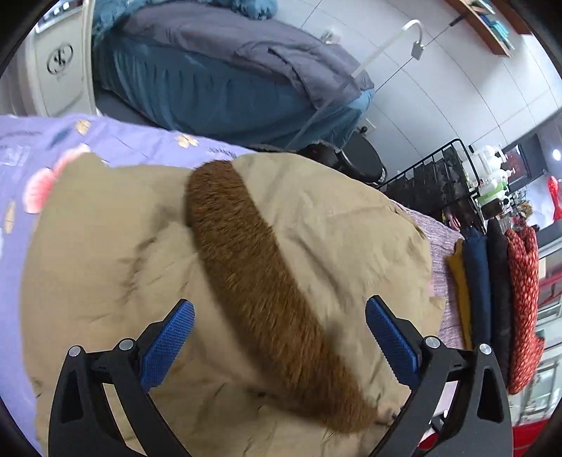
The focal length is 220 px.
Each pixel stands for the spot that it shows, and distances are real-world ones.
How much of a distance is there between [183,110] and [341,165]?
76.6 centimetres

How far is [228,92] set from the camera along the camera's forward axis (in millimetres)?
604

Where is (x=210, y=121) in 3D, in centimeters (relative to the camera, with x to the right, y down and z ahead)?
(-27.8, -45.9, 74.7)

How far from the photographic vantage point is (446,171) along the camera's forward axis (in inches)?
30.20

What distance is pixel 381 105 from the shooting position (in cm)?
95.3

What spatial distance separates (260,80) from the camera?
20.54 inches

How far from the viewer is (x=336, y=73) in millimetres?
513

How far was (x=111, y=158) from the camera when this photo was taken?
0.22 metres

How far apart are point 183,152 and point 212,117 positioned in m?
0.57

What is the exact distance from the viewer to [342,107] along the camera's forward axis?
1.843ft

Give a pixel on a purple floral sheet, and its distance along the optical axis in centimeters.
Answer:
(116,137), 23.6 centimeters

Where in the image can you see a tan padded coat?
[316, 246]

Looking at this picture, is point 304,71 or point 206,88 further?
point 206,88

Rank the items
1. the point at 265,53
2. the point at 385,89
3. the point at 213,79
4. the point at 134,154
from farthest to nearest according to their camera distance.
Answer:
the point at 385,89 > the point at 213,79 > the point at 265,53 > the point at 134,154

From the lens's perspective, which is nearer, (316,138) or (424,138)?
(316,138)

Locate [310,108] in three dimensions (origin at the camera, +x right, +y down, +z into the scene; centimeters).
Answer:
(9.1, -38.1, 56.0)

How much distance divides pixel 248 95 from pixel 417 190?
889 mm

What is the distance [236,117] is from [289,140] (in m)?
0.22

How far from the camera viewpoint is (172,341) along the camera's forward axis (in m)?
0.08
